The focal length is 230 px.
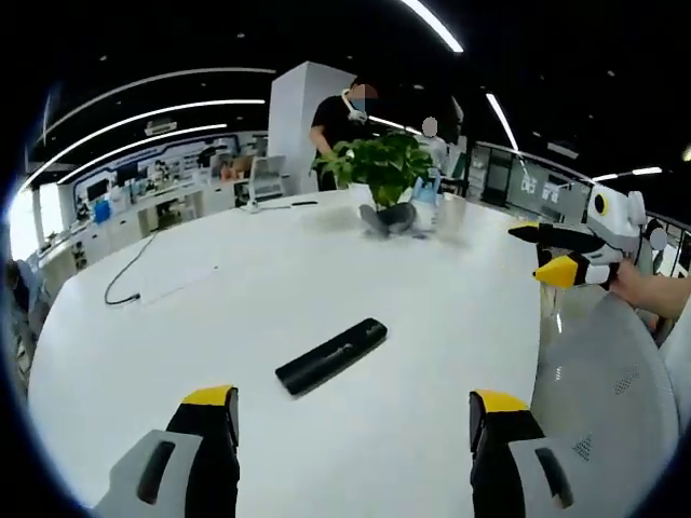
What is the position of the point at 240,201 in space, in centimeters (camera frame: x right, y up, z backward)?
(-141.5, 94.3, -235.7)

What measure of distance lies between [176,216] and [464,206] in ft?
15.063

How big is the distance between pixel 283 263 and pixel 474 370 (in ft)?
1.319

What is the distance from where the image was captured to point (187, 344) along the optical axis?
0.803 feet

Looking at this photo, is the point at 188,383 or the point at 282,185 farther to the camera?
the point at 282,185

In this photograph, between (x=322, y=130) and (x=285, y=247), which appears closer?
(x=285, y=247)

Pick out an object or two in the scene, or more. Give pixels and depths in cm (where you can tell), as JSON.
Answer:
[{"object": "cable", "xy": [109, 287]}, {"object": "big white table", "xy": [324, 281], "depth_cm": 41.1}, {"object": "potted plant", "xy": [380, 172], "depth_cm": 61.3}, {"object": "black remote", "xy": [332, 355], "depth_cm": 24.9}]

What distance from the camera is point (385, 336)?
0.300 m

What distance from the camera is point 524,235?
25.7 centimetres

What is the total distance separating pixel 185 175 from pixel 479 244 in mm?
5484

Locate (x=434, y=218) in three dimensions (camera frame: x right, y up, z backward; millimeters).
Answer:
(233, 188, -656)

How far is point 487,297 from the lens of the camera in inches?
15.47

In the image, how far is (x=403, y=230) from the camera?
65.7 cm

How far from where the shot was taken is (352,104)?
1.231 meters

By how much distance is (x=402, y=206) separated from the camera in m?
0.655

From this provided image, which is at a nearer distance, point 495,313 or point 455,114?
point 495,313

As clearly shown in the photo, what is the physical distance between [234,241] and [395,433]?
600 millimetres

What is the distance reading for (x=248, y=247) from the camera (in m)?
0.529
